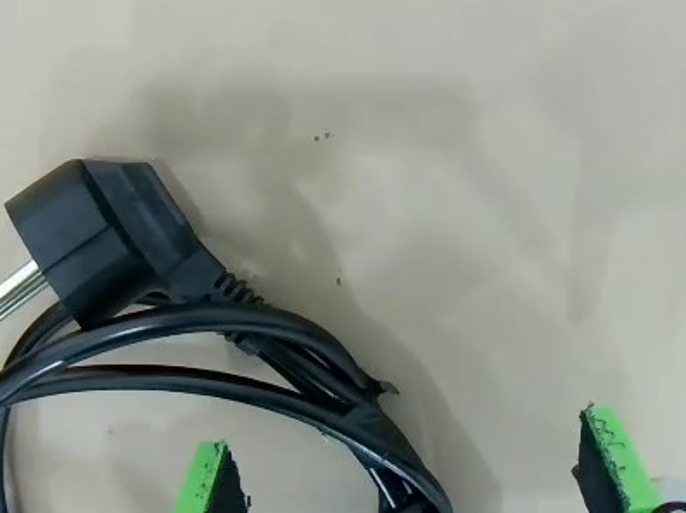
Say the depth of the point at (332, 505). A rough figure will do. ~18 cm
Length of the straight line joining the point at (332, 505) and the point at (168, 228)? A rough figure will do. ~10 cm
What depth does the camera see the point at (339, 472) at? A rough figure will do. ~17 cm
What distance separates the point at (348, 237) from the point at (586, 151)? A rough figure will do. ~7 cm
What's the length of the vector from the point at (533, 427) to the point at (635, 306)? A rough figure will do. ~5 cm
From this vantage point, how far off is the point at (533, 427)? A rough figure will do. ~17 cm
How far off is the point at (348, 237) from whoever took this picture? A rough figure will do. ~16 cm
